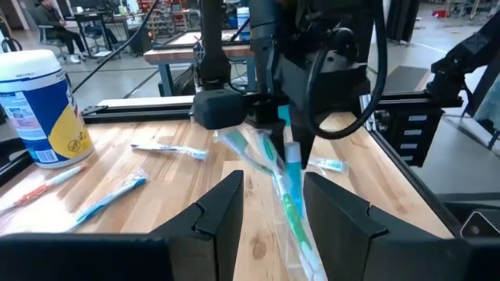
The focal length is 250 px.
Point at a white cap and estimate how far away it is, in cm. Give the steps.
Pixel: (292, 147)
Opposite edges: (292, 142), (293, 162)
Apparent size = sqrt((293 - 292)**2 + (162 - 142)**2) = 20 px
Real size ~ 2.2 cm
Distance = focal length * real size / apparent size = 250 * 2.2 / 20 = 27.5 cm
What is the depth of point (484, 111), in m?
2.119
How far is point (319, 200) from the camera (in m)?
0.087
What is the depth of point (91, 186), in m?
0.451
